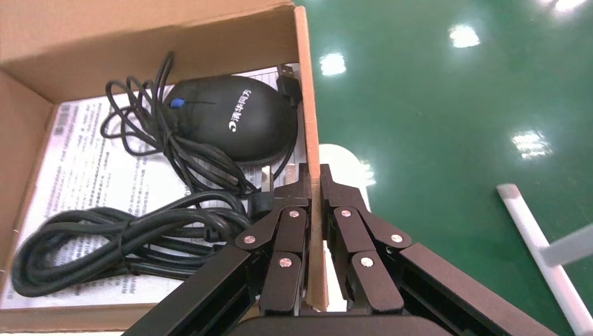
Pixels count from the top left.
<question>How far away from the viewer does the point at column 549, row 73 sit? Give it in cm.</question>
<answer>About 99.2 cm</answer>
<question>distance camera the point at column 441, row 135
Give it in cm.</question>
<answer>About 94.6 cm</answer>
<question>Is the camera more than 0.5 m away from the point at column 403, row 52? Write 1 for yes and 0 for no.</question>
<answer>1</answer>
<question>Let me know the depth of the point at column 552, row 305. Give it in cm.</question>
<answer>About 72.5 cm</answer>
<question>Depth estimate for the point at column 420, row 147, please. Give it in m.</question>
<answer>About 0.937 m</answer>
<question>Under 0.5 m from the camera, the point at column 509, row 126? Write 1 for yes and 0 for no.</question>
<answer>0</answer>
